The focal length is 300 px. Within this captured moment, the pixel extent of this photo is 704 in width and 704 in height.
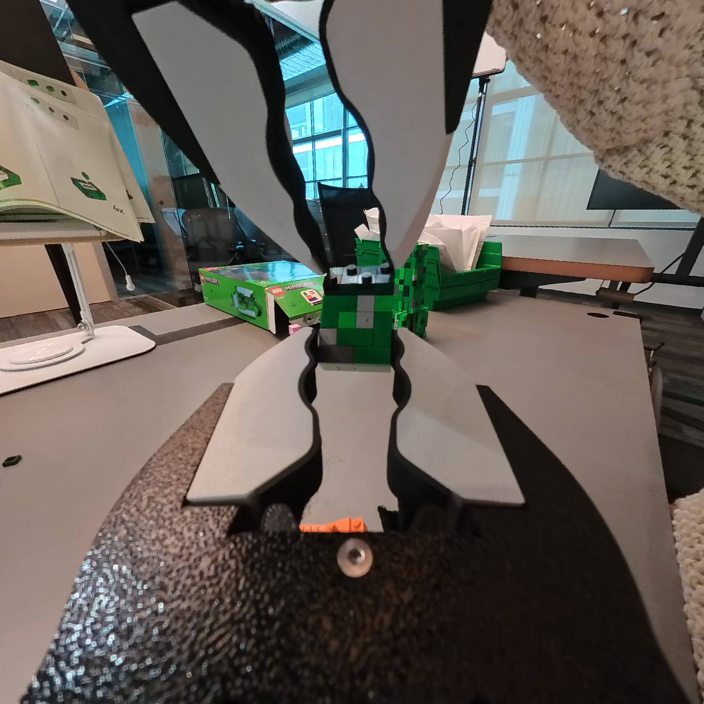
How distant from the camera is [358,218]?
154.7 centimetres

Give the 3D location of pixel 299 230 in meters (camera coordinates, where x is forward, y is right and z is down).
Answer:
(0.113, -0.020, -0.047)

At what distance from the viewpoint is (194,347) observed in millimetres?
441

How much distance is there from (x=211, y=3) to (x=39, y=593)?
0.841 ft

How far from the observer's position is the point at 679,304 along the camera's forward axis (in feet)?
9.71

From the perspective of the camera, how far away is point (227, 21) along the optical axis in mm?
70

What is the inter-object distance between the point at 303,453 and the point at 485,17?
0.11 m

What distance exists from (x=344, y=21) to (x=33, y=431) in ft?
1.24

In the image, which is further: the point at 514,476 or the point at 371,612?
the point at 514,476

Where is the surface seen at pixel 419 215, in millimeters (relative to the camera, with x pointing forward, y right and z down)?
(106, 24, -49)

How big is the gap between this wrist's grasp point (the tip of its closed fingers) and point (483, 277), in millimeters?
592

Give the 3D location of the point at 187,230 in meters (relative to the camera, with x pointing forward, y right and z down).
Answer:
(3.249, -1.805, -1.337)

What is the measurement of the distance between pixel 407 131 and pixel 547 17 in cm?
13.2

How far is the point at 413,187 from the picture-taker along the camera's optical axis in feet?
0.32

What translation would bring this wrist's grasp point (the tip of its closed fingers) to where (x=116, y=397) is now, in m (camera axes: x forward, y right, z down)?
(0.173, -0.253, 0.058)

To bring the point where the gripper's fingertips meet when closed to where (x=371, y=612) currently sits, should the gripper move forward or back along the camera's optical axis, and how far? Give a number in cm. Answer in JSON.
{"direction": "back", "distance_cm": 10.0}

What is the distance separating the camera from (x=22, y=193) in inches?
11.91

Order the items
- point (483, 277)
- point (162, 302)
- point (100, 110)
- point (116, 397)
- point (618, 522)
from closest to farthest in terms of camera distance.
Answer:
point (618, 522) → point (116, 397) → point (100, 110) → point (483, 277) → point (162, 302)

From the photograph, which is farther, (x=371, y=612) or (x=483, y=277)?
(x=483, y=277)

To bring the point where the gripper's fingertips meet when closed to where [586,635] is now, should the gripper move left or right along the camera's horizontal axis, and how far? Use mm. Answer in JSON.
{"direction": "right", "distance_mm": 32}

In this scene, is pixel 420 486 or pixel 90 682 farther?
pixel 420 486

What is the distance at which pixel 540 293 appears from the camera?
11.490 ft

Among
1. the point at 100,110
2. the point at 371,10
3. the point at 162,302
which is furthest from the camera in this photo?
the point at 162,302

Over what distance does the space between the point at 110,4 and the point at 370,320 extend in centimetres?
11.1

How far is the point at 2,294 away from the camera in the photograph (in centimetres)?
262.3

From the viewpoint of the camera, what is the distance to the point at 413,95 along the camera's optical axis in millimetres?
77

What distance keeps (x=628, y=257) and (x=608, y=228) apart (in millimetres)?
3332
